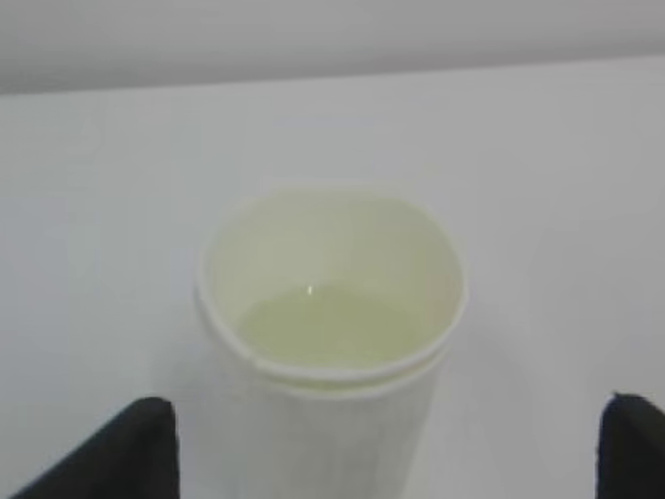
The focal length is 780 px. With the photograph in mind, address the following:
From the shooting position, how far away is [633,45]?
0.543 meters

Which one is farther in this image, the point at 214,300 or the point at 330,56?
the point at 330,56

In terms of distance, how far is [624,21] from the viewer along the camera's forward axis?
0.526 meters

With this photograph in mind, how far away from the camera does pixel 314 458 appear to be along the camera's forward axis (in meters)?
0.194

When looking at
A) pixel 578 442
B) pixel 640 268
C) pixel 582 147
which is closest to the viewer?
pixel 578 442

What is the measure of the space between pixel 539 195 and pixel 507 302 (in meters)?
0.088

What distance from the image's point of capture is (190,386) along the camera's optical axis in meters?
0.287

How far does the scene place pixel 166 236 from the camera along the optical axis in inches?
13.95

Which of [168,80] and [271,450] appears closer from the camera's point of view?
[271,450]

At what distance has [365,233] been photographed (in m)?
0.229

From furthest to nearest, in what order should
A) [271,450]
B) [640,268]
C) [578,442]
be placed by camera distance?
[640,268]
[578,442]
[271,450]

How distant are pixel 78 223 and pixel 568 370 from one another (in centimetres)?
22.0

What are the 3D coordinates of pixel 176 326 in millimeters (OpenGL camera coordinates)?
(-61, -30, -310)

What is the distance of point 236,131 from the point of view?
1.405 ft

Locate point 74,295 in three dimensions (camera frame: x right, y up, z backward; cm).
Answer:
(-10.3, -1.9, -32.1)

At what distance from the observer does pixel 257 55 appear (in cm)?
48.3

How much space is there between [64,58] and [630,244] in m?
0.326

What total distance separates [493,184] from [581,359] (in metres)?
0.124

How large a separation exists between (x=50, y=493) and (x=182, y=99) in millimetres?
384

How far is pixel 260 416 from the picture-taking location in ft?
0.616

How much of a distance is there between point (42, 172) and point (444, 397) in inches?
8.91

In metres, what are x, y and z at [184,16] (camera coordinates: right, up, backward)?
(-0.085, 0.134, -0.457)
